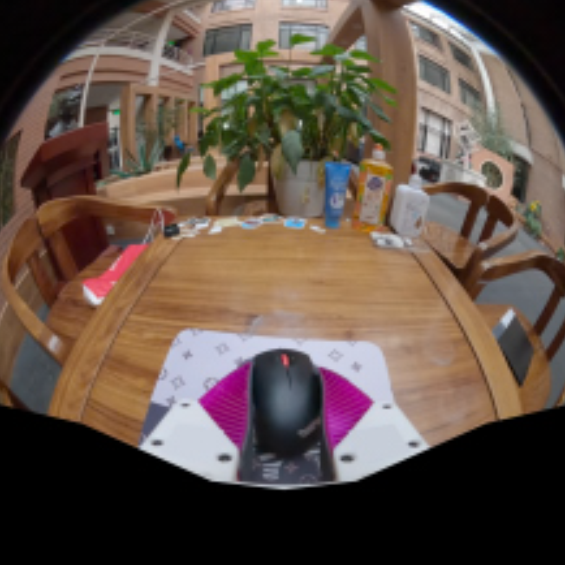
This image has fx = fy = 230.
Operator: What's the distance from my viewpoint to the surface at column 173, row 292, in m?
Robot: ~0.332 metres
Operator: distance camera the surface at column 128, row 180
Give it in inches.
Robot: ~70.6 inches
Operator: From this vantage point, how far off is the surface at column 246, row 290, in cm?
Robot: ~34.3 centimetres
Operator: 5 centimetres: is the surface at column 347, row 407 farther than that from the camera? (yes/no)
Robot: yes
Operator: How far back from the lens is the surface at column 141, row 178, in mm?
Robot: ~1799 millimetres
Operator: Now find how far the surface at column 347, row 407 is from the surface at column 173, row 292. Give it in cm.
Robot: ~31.5 centimetres
